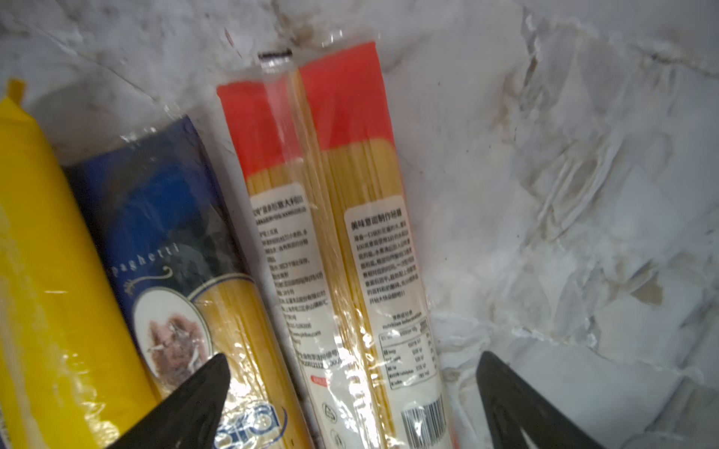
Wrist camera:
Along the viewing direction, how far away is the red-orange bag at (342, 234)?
Approximately 13.1 cm.
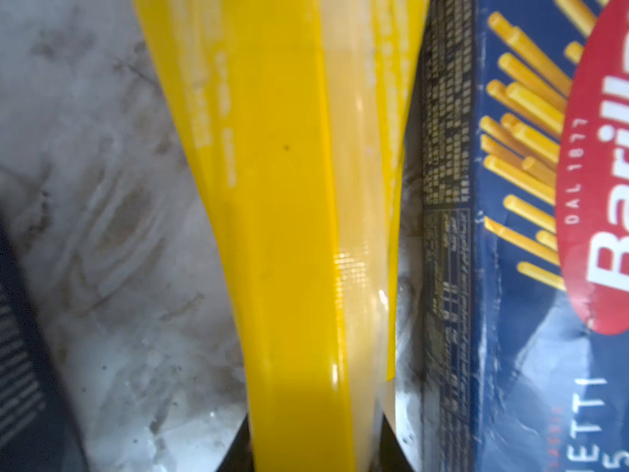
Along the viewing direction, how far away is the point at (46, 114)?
Approximately 8.9 cm.
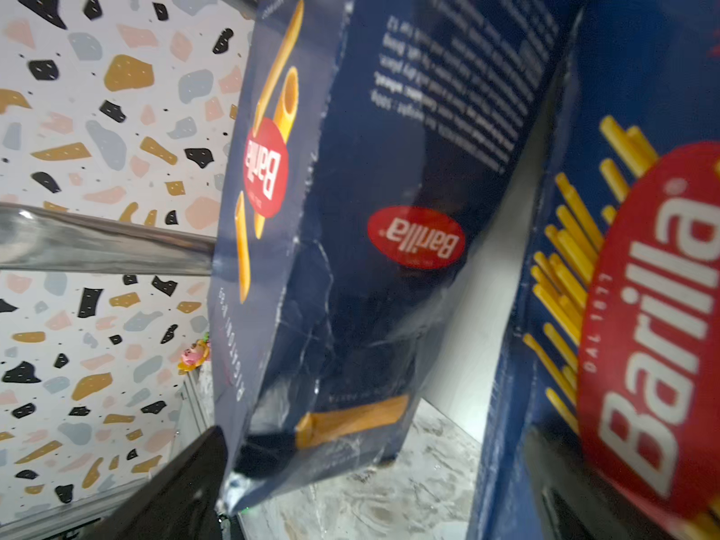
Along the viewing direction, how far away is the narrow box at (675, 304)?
Approximately 6.6 cm.
